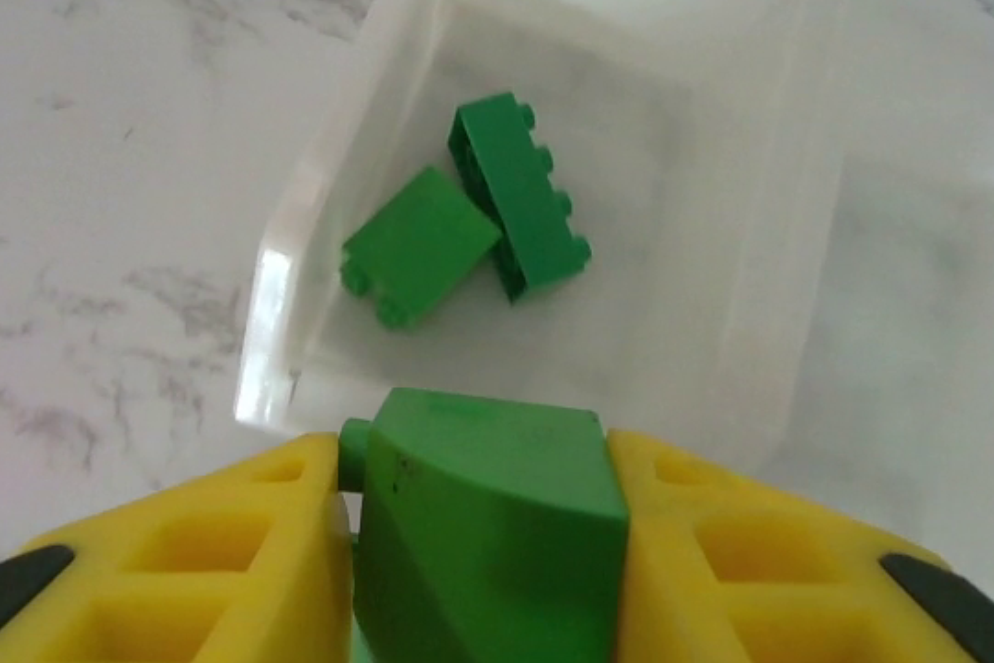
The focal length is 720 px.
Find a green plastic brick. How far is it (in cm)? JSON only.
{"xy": [427, 237], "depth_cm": 21.8}
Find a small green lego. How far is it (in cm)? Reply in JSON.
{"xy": [493, 511], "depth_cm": 7.6}
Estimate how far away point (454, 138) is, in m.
0.247
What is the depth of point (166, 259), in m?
0.239
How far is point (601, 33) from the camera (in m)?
0.261
